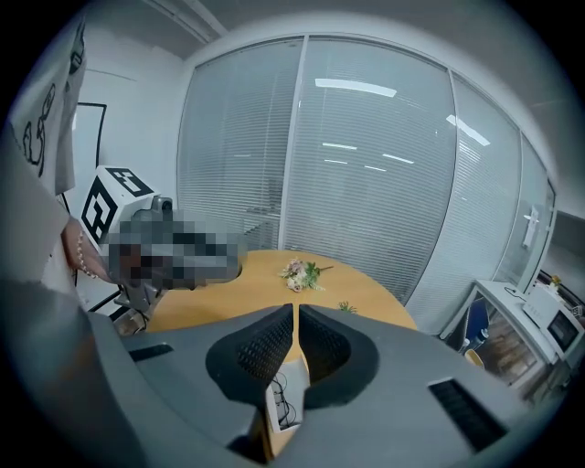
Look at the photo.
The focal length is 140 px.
The surface at column 311, row 157 has a depth from the camera of 80.7 centimeters.
The surface at column 192, row 130 has a depth from the camera of 91.5 centimeters.
The surface at column 274, row 328 has a depth from the camera of 7.5 centimeters.
The surface at column 287, row 138 has a depth from the camera of 80.2 centimeters.
The surface at column 298, row 281 has a depth from the camera of 57.3 centimeters.
The surface at column 398, row 132 has a depth from the camera of 62.0 centimeters.
Relative to the camera, the surface at column 183, row 153 sits at a depth of 100.6 centimeters.
Measured in 3D, the distance from the surface at column 311, row 157 to the surface at column 183, row 153 is 123.8 centimeters.
